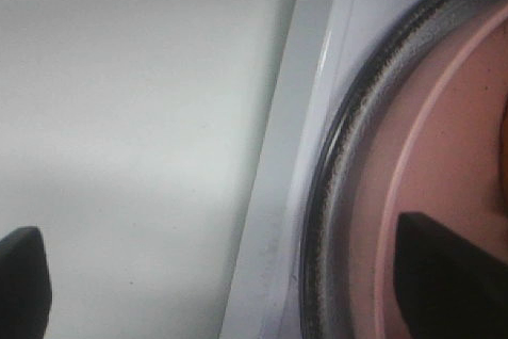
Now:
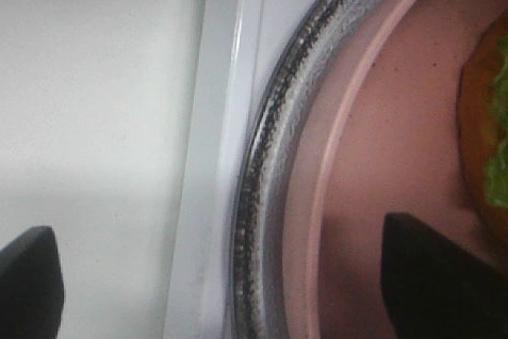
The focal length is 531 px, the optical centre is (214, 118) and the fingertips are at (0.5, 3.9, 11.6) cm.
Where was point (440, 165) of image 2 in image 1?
[480, 176]
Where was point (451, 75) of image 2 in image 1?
[498, 98]
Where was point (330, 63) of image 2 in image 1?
[400, 79]
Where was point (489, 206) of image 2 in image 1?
out of view
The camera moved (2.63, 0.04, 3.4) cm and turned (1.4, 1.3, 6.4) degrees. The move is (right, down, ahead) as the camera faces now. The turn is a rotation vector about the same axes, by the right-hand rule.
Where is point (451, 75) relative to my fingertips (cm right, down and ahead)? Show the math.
In image 1: (498, 98)
Lens distortion: small
Without the rotation = (498, 98) rotated by (-1.4, -1.3, -6.4) degrees = (479, 81)
Shift in x = 479 - 451 = 28 px
Pixels from centre = 479 - 214 = 265 px
Depth = (focal length * move right - pixels from centre * move ahead) / shift = (531 * 2.63 - 265 * 3.4) / 28 = (1396.53 - 901) / 28 = 495.53 / 28 = 17.7 cm
Right of the camera = (x - centre x) * depth / focal length = (451 - 214) * 17.7 / 531 = 7.9 cm
Down from the camera = (y - centre y) * depth / focal length = (75 - 118) * 17.7 / 531 = -1.4 cm
Offset = (right, down, depth) - fingertips = (7.9, -1.4, 17.7) - (0.5, 3.9, 11.6) = (7.4, -5.3, 6.1) cm
If I closed now, would that point be between the fingertips? no
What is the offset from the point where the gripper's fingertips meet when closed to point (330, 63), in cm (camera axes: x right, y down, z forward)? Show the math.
In image 1: (400, 79)
Lens distortion: small
Without the rotation = (400, 79) rotated by (-1.4, -1.3, -6.4) degrees = (382, 73)
Shift in x = 382 - 330 = 52 px
Pixels from centre = 382 - 214 = 168 px
Depth = (focal length * move right - pixels from centre * move ahead) / shift = (531 * 2.63 - 168 * 3.4) / 52 = (1396.53 - 571.2) / 52 = 825.33 / 52 = 15.9 cm
Right of the camera = (x - centre x) * depth / focal length = (330 - 214) * 15.9 / 531 = 3.5 cm
Down from the camera = (y - centre y) * depth / focal length = (63 - 118) * 15.9 / 531 = -1.6 cm
Offset = (right, down, depth) - fingertips = (3.5, -1.6, 15.9) - (0.5, 3.9, 11.6) = (3.0, -5.5, 4.3) cm
If I closed now, would that point be between the fingertips? no
